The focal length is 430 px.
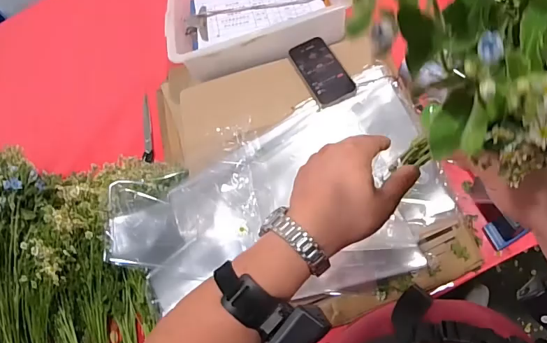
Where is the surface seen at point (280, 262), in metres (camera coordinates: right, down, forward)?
(0.004, 0.076, 0.359)

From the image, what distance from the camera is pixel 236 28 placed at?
93.0 centimetres

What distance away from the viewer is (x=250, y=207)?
72.5cm

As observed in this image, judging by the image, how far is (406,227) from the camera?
700mm

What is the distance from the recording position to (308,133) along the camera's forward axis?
77.8 centimetres

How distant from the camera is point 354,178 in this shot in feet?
1.239

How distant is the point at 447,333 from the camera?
35.8cm

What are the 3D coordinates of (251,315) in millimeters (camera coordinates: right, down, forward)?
(-23, 123, 357)

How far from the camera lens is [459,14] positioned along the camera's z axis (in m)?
0.204

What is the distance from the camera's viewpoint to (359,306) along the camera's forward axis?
724 millimetres

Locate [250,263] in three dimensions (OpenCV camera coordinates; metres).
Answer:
(-0.022, 0.079, 0.368)

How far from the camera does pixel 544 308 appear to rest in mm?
327

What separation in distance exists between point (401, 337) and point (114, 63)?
96.1 centimetres
